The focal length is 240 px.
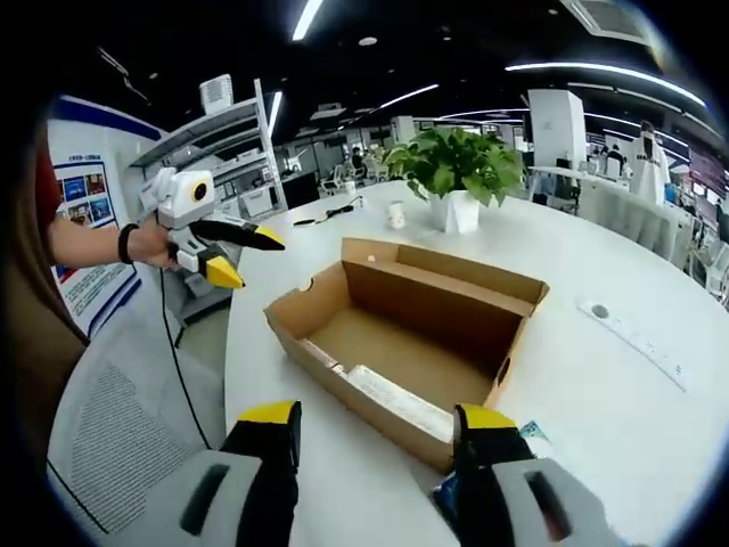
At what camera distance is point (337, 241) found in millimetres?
738

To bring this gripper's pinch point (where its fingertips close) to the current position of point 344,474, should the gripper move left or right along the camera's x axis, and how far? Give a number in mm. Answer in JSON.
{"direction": "left", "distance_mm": 43}

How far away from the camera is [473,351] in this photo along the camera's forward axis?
278mm

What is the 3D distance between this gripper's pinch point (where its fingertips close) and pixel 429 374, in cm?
16.5

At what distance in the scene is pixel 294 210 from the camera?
56.83 inches

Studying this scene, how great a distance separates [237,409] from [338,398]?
15.5 centimetres

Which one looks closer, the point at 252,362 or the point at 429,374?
the point at 429,374

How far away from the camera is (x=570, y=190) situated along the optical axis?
2841 millimetres

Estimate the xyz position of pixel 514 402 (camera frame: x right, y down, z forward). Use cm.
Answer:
(15.6, 12.3, 22.0)

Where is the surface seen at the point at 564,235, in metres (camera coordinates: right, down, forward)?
(0.572, -0.178, 0.551)

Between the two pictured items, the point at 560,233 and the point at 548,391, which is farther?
the point at 560,233

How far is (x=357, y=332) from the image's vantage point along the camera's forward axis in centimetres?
36.6

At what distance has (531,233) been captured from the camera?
0.583 metres

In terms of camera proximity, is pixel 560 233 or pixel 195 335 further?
pixel 195 335

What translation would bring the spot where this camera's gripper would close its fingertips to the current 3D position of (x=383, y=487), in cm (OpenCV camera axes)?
(-0.4, 12.8, 4.7)

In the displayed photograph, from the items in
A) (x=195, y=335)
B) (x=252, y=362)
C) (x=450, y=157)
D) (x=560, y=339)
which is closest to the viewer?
(x=560, y=339)

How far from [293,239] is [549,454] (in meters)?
0.927

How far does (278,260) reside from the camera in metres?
0.700

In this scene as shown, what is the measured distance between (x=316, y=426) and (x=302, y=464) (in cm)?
5.0

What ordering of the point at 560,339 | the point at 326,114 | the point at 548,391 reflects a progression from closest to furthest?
the point at 548,391
the point at 560,339
the point at 326,114

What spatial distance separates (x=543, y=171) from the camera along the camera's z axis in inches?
101.08

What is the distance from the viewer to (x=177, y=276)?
1.875 metres

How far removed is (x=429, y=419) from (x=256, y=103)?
2.383 m

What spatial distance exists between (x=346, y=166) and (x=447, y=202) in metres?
5.852

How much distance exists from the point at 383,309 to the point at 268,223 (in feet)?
3.891

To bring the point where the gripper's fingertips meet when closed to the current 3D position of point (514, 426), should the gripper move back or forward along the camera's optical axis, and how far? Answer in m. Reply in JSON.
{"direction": "back", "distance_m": 0.055}

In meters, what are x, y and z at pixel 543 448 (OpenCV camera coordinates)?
(0.129, 0.119, 0.122)
